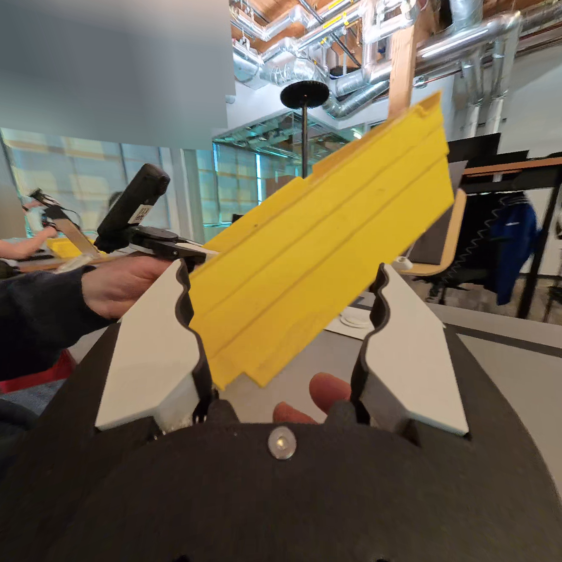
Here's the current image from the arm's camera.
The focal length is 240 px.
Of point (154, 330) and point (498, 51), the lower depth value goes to point (154, 330).
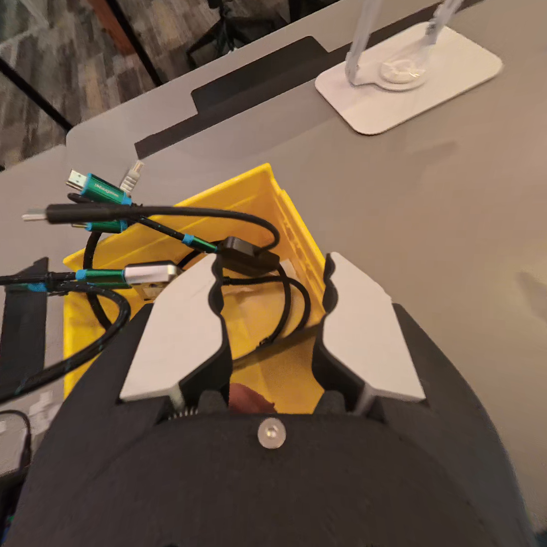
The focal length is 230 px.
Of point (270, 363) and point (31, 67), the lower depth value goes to point (270, 363).
